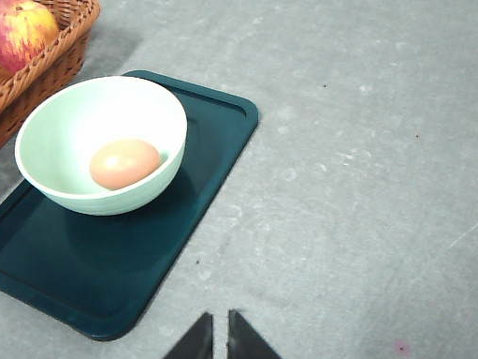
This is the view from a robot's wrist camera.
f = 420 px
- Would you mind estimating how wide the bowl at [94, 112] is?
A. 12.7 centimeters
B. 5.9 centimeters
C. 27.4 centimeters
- A.
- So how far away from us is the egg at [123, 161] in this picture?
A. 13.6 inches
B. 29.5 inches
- A.
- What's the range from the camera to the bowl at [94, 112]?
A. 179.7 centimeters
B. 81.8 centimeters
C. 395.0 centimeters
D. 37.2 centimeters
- D.
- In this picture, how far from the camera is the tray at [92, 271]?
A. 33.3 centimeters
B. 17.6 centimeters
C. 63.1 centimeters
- A.
